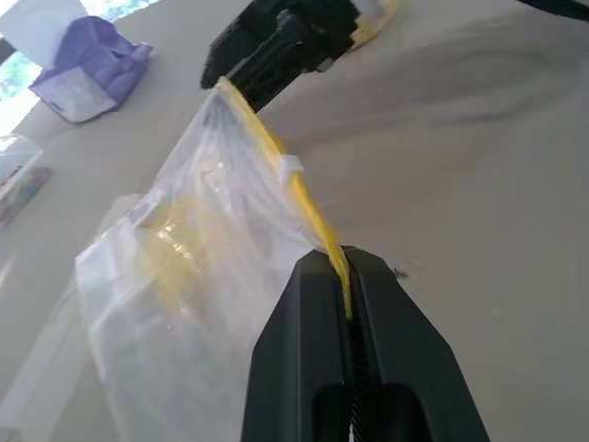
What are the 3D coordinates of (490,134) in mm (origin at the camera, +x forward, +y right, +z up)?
(192, 94, 41)

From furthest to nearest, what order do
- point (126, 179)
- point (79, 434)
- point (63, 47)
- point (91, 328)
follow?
point (63, 47) > point (126, 179) > point (91, 328) > point (79, 434)

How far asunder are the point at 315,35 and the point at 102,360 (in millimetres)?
202

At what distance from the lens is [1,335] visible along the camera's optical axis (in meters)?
0.279

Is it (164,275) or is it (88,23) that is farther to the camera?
(88,23)

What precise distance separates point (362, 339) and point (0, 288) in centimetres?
36.0

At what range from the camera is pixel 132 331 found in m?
0.210

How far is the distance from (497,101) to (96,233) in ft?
0.929

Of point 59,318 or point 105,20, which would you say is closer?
point 59,318

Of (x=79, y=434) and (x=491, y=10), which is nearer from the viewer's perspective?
(x=79, y=434)

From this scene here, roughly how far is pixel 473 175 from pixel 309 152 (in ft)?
0.323

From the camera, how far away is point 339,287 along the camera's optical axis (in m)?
0.075

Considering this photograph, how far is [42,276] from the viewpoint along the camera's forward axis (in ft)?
1.001

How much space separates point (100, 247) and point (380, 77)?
0.219 m

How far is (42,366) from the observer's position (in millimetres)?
238

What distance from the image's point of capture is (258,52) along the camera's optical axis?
19.9 cm

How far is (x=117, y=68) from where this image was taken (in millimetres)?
458

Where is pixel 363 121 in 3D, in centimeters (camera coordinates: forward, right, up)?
(24.3, 4.1, 6.0)

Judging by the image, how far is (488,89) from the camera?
21.2cm

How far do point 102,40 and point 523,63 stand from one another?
439mm

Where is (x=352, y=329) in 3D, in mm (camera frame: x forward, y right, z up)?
(73, 10, -20)

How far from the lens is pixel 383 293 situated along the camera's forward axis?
0.073 m

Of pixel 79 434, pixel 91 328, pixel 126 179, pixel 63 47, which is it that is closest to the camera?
pixel 79 434
